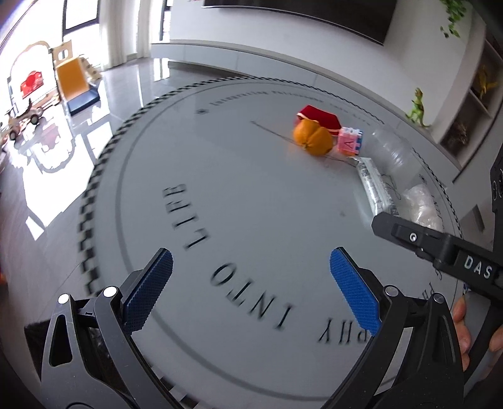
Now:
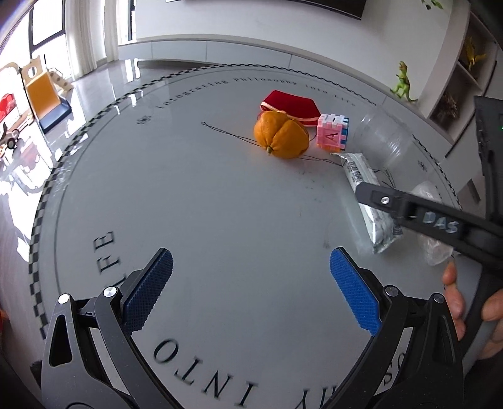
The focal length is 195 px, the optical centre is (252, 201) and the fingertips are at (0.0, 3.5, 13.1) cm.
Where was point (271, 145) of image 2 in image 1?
[307, 143]
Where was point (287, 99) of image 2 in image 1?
[317, 113]
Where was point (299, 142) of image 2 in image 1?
[326, 144]
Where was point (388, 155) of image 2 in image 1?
[392, 163]
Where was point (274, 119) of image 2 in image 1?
[311, 124]
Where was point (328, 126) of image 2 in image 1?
[346, 135]
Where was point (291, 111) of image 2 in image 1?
[320, 122]
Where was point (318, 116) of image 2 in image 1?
[340, 128]
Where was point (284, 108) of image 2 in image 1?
[315, 119]
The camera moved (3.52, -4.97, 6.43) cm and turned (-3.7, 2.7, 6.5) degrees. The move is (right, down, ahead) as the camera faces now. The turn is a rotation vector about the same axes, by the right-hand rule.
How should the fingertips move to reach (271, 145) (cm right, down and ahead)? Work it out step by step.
Match in image 1: (307, 143)
Lens distortion: too large to triangulate
Depth by eye ≈ 19.2 cm
Right of the camera ≈ 1.9 cm
Down from the camera ≈ -5.7 cm
Offset = (right, down, depth) - fingertips = (1.9, -5.7, 19.2) - (0.0, 3.5, 13.1) = (1.9, -9.2, 6.1) cm
Between the fingers? no
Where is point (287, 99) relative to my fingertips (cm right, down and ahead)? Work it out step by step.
Match in image 1: (317, 113)
Lens distortion: too large to triangulate
Depth by eye ≈ 25.4 cm
Right of the camera ≈ 5.1 cm
Down from the camera ≈ -15.0 cm
Offset = (right, down, depth) - fingertips = (5.1, -15.0, 25.4) - (0.0, 3.5, 13.1) = (5.1, -18.5, 12.3) cm
Between the fingers? no
